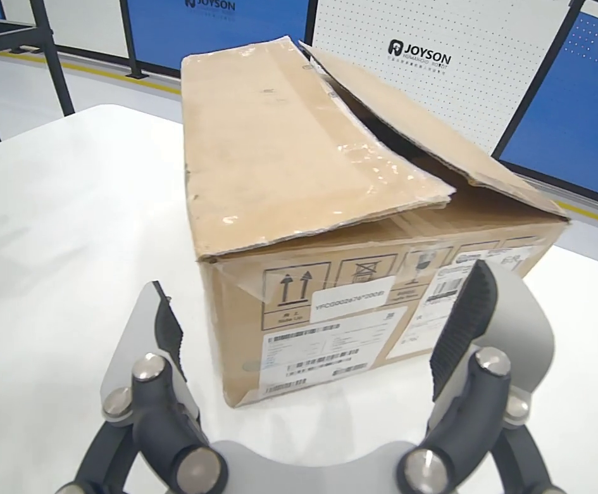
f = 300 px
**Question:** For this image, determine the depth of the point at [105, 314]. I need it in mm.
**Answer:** Depth: 293 millimetres.

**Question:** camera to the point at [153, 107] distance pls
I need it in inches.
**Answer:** Its depth is about 85.7 inches.

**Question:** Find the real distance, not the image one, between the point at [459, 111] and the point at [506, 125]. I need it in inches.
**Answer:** Roughly 13.8 inches in a straight line.

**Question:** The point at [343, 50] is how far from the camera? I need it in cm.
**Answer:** Somewhere near 207.8 centimetres.

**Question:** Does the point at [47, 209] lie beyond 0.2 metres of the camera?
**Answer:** yes

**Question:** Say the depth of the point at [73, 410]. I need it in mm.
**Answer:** 231 millimetres from the camera.

